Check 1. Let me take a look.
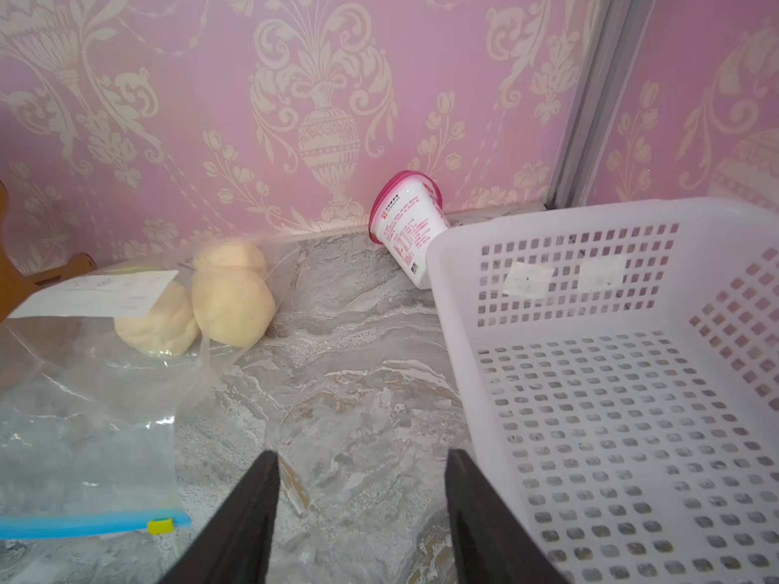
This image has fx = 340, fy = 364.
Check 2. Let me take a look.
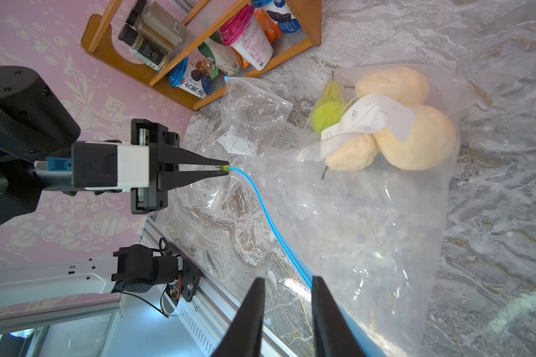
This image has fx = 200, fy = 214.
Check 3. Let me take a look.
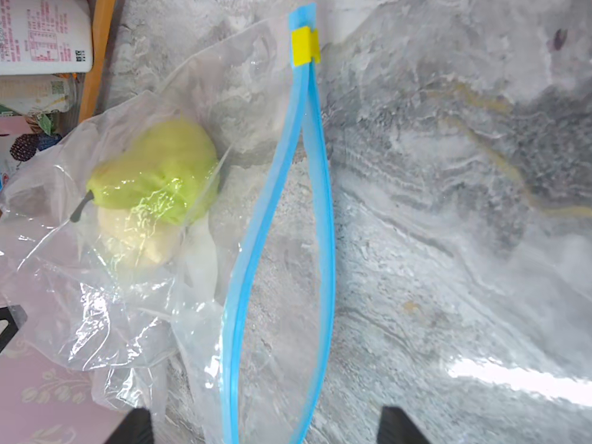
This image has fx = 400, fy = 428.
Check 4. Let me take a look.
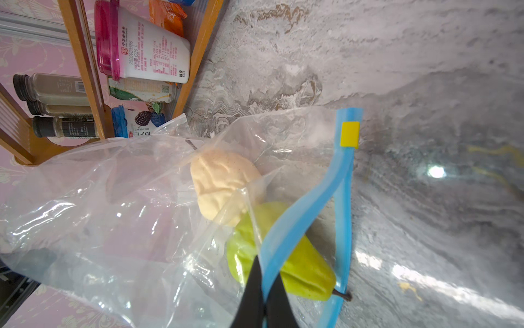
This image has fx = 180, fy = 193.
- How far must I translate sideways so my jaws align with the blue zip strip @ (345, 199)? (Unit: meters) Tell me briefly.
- Around 0.061 m right.
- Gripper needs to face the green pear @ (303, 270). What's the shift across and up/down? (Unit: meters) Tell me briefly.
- 0.030 m right and 0.040 m down in the gripper frame.
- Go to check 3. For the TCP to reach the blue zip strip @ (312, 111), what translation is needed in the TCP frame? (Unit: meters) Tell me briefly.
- 0.023 m right, 0.042 m up and 0.121 m forward, gripper frame.
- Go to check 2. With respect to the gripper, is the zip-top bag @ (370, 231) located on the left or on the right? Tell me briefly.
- Looks like right.
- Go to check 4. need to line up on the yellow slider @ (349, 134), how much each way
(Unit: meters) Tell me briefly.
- About 0.054 m right and 0.050 m up.
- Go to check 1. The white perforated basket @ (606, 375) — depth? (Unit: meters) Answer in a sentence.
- Its depth is about 0.280 m.
